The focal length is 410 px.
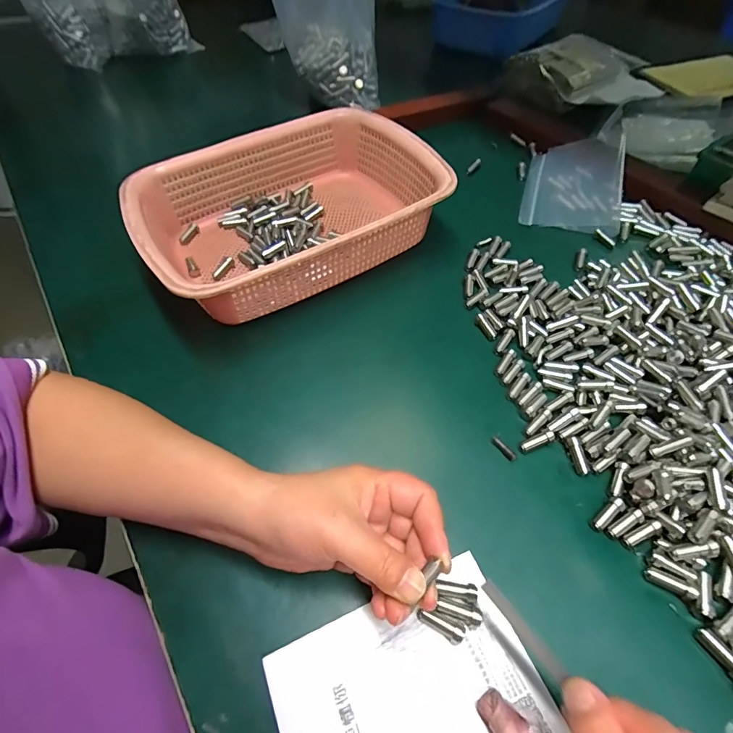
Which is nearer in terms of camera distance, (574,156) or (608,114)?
(574,156)

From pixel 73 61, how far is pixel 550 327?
3.429 feet

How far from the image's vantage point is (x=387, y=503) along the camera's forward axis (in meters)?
0.247

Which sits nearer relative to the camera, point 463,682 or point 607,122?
point 463,682

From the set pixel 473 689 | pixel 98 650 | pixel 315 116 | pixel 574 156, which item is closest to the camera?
pixel 98 650

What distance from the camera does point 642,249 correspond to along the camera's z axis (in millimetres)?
450

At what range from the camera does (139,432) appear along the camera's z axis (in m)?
0.264

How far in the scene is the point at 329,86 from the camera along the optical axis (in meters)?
0.620

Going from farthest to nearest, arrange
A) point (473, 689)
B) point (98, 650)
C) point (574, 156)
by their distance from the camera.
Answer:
1. point (574, 156)
2. point (473, 689)
3. point (98, 650)

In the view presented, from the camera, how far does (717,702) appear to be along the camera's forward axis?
0.227m

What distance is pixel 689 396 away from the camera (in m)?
0.321

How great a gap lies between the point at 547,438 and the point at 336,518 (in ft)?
0.604

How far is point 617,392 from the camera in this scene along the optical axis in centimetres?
33.6

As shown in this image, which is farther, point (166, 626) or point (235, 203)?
point (235, 203)

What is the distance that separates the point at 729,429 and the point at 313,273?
1.162 ft

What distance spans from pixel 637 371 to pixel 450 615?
0.252 m

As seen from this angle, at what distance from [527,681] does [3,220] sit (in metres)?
2.565

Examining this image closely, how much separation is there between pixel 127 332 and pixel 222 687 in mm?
307

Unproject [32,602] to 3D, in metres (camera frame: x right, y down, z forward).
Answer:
(-0.165, 0.117, 0.204)

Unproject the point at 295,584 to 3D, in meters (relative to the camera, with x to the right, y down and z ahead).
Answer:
(-0.046, 0.141, 0.267)

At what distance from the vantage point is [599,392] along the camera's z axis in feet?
1.095

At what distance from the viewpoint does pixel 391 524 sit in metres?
0.254

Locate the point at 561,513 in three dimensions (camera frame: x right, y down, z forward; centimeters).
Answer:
(13.7, 10.3, 28.9)
